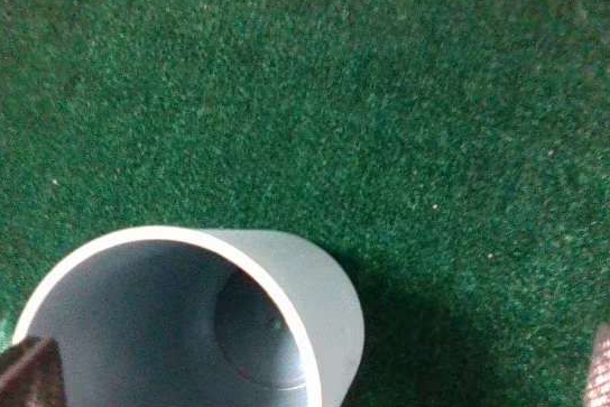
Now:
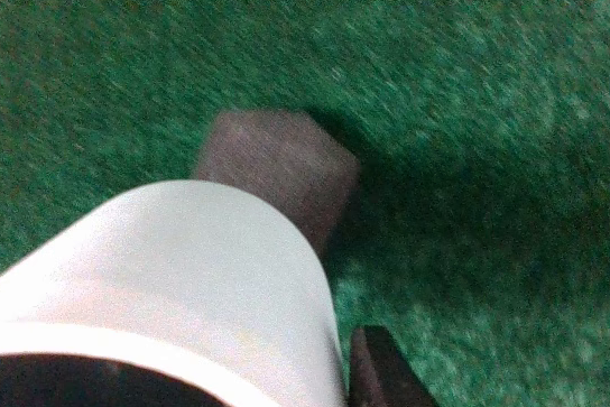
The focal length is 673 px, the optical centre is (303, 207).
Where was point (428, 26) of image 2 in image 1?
out of view
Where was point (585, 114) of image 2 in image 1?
out of view
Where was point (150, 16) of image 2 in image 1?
out of view
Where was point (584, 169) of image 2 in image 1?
out of view
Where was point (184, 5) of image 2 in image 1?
out of view
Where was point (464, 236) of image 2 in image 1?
out of view
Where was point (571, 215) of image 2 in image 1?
out of view
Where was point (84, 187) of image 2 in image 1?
out of view
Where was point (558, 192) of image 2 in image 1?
out of view
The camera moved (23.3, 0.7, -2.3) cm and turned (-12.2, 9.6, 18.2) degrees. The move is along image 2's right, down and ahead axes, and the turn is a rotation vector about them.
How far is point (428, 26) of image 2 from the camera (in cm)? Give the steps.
Match in image 1: out of view, so can't triangulate
Depth by eye: about 25.6 cm
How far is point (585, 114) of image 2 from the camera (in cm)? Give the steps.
Match in image 1: out of view, so can't triangulate
Depth by eye: about 26.3 cm
